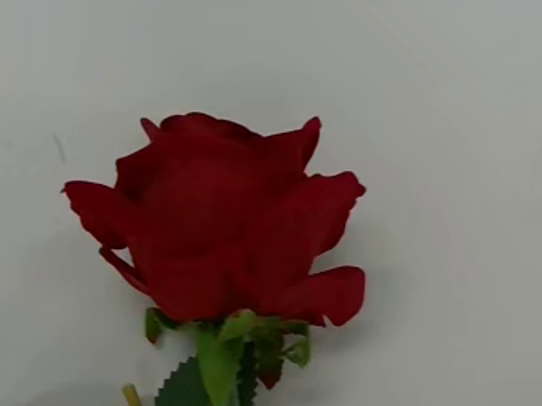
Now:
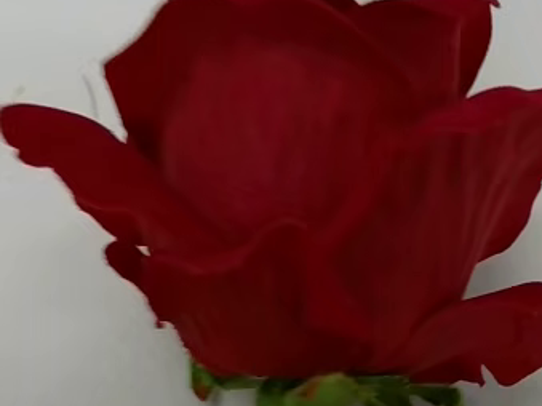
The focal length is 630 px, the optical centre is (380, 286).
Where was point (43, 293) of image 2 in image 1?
[39, 280]
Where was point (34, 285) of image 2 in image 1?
[32, 275]
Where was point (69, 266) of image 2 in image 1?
[56, 262]
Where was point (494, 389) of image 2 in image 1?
[332, 329]
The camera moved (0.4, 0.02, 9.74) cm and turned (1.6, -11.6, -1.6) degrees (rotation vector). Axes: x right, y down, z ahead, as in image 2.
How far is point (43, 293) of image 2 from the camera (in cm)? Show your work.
Same point in image 1: (39, 280)
Lens distortion: small
Corrected for the turn = (39, 280) rotated by (-1.6, 11.6, 1.6) degrees = (190, 290)
Disparity in x = 190 − 43 = 147 px
Pixels from centre = 190 − 380 = -190 px
Depth = (focal length × move right − pixels from centre × move ahead) ÷ disparity = (630 × 0.4 − (-190) × 9.74) ÷ 147 = (252 − (-1850.6)) ÷ 147 = 2102.6 ÷ 147 = 14.3 cm
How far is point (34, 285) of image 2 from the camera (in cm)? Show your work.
Same point in image 1: (32, 275)
Lens distortion: small
Corrected for the turn = (32, 275) rotated by (-1.6, 11.6, 1.6) degrees = (184, 286)
Disparity in x = 184 − 34 = 150 px
Pixels from centre = 184 − 380 = -196 px
Depth = (focal length × move right − pixels from centre × move ahead) ÷ disparity = (630 × 0.4 − (-196) × 9.74) ÷ 150 = (252 − (-1909.04)) ÷ 150 = 2161.04 ÷ 150 = 14.4 cm
